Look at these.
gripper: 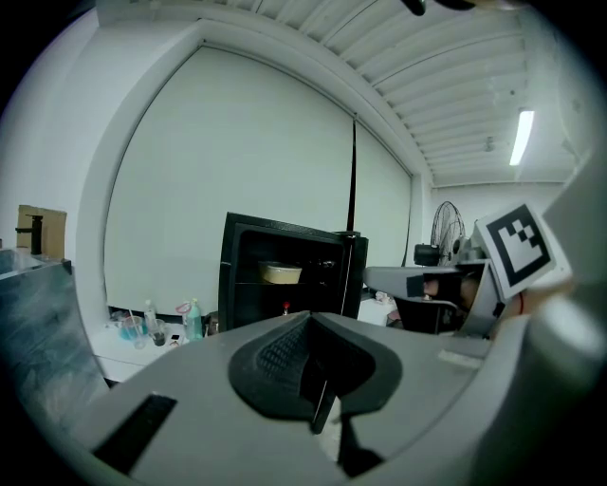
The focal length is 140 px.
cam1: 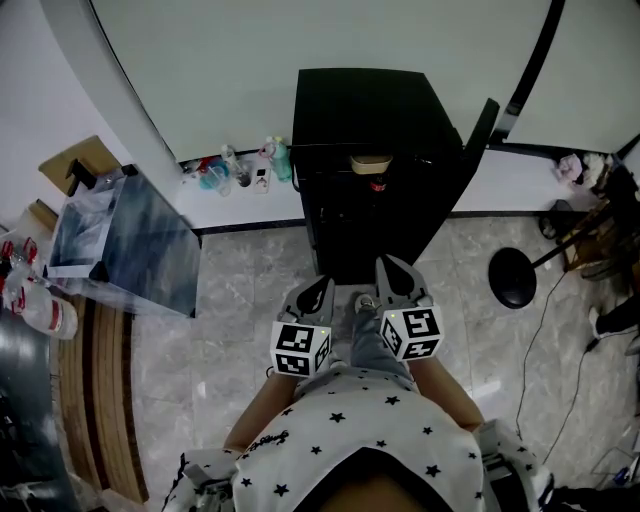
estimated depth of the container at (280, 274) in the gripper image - 40.5 centimeters
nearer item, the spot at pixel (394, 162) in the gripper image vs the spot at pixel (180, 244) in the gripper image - The spot at pixel (180, 244) in the gripper image
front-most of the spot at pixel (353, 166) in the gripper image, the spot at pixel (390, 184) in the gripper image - The spot at pixel (353, 166) in the gripper image
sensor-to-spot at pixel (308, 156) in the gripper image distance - 103.7 centimeters
